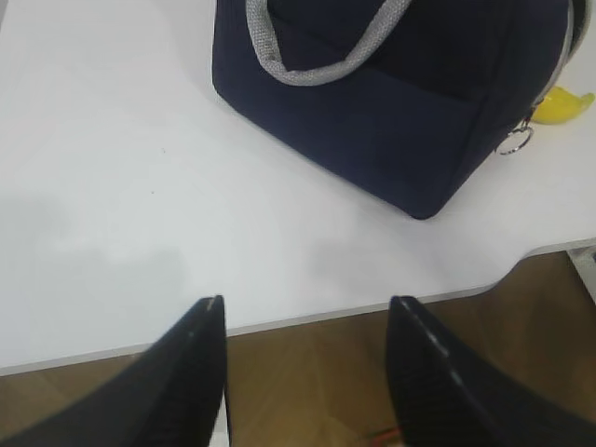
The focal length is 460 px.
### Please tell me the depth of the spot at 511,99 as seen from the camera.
approx. 27.7 centimetres

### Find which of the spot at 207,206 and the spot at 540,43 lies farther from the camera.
the spot at 207,206

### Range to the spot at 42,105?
approx. 39.7 centimetres

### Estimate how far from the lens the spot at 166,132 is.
approx. 38.9 centimetres

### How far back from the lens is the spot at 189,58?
approx. 43.9 centimetres

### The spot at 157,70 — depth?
approx. 42.9 centimetres

